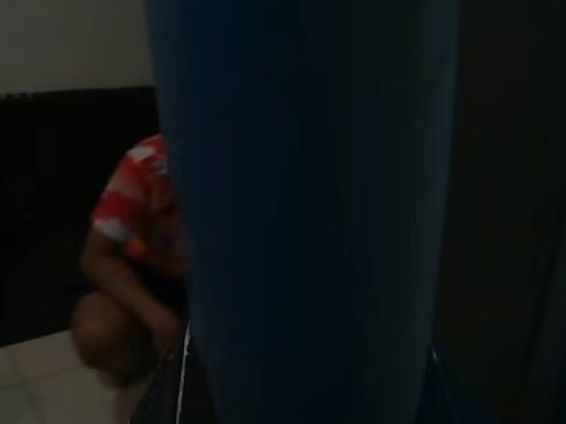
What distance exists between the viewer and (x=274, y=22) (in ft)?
0.17

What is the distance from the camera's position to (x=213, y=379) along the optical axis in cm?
6.3

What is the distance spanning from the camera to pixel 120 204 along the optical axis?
4.259ft

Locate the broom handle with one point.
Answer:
(309, 213)

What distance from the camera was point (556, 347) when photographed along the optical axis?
108.9cm

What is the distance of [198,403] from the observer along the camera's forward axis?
0.229ft
